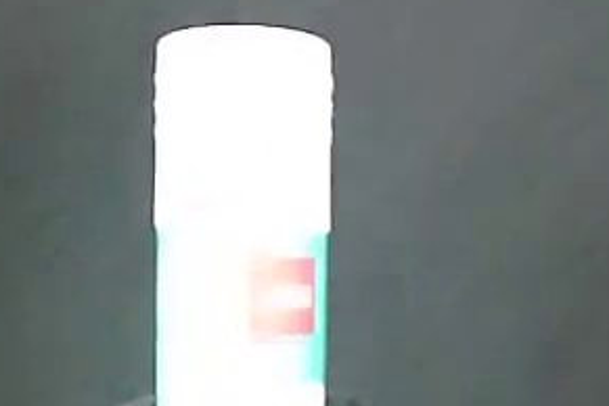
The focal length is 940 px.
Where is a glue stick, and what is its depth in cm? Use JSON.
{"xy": [243, 88], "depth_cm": 12.0}
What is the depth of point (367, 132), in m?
0.257
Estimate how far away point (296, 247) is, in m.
0.124
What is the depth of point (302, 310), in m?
0.125
